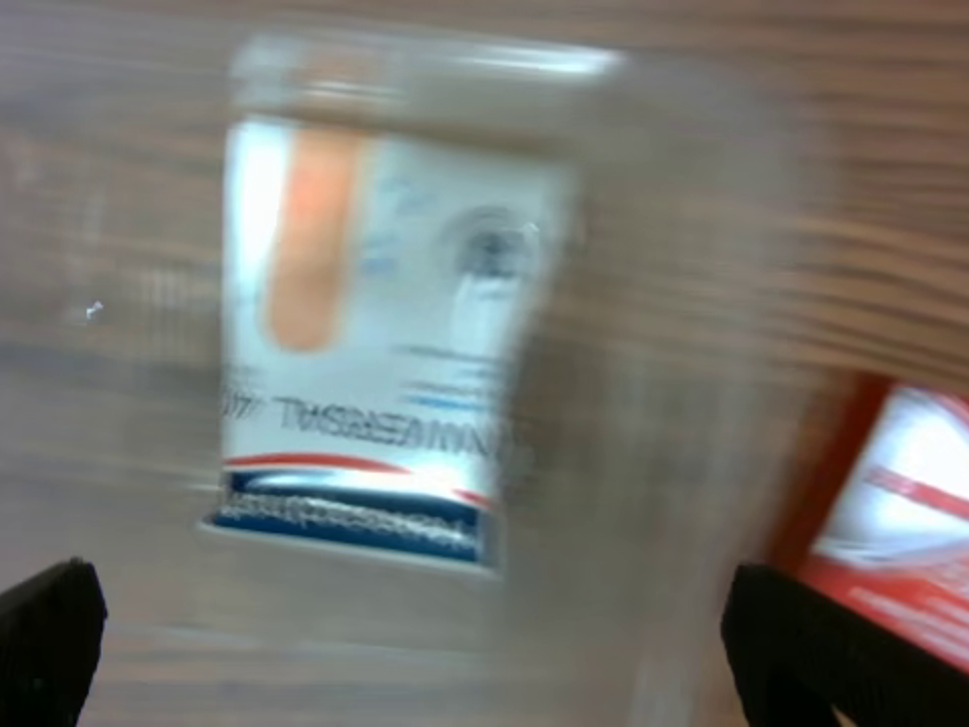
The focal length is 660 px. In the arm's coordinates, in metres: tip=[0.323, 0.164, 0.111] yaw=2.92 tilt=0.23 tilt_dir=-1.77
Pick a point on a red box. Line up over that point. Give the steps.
Red box: pixel (915, 526)
Where the gripper would land: (406, 443)
Gap right in the image ≈ 0.142 m
Gap up in the image ≈ -0.028 m
Image right, in the arm's axes = (cos(yaw), sin(yaw)) = (cos(2.92), sin(2.92)) = (-0.976, 0.220)
Image up, in the arm's axes = (-sin(yaw), cos(yaw)) = (-0.220, -0.976)
Move = gap right × image right + gap up × image up = 0.142 × (-0.976, 0.220) + (-0.028) × (-0.220, -0.976) = (-0.132, 0.059) m
New position = tip + move = (0.323, 0.164) + (-0.132, 0.059) = (0.191, 0.223) m
Length of the move = √((-0.132)² + 0.059²) = 0.145 m
Lined up to begin with (within 0.02 m)? 0.145 ≥ 0.02, so no
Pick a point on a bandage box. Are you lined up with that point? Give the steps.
Bandage box: pixel (370, 344)
Where the gripper would land: (406, 443)
Gap right in the image ≈ -0.009 m
Gap up in the image ≈ 0.025 m
Image right, in the arm's axes = (cos(yaw), sin(yaw)) = (cos(2.92), sin(2.92)) = (-0.976, 0.220)
Image up, in the arm's axes = (-sin(yaw), cos(yaw)) = (-0.220, -0.976)
Move = gap right × image right + gap up × image up = -0.009 × (-0.976, 0.220) + 0.025 × (-0.220, -0.976) = (0.003, -0.026) m
New position = tip + move = (0.323, 0.164) + (0.003, -0.026) = (0.326, 0.138) m
Length of the move = √(0.003² + (-0.026)²) = 0.026 m
Lined up (within 0.02 m)? 0.026 ≥ 0.02, so no
